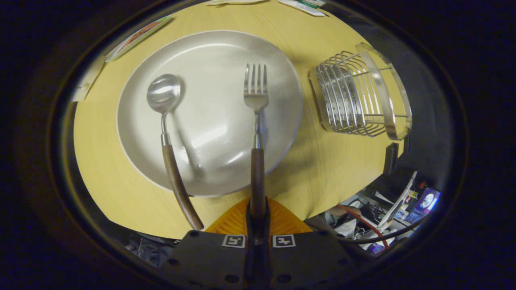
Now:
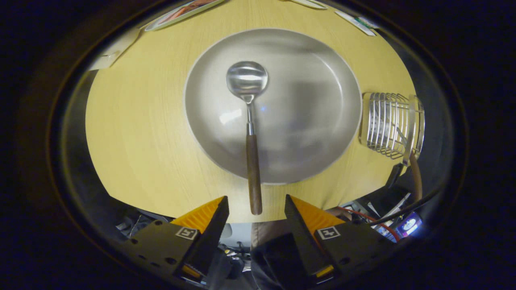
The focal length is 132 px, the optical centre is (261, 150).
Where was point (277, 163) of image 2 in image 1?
[214, 172]
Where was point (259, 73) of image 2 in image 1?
[171, 83]
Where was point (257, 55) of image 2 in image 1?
[175, 67]
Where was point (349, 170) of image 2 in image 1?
[323, 166]
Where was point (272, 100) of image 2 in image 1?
[189, 105]
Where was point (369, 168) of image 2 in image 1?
[352, 159]
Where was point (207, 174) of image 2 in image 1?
[158, 192]
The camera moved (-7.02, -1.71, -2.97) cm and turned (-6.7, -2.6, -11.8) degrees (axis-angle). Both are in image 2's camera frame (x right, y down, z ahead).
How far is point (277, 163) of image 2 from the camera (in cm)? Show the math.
Match in image 1: (214, 172)
Lens distortion: too large to triangulate
Depth by eye ≈ 16.4 cm
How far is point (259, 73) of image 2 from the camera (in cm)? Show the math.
Match in image 1: (171, 83)
Lens distortion: too large to triangulate
Depth by eye ≈ 12.5 cm
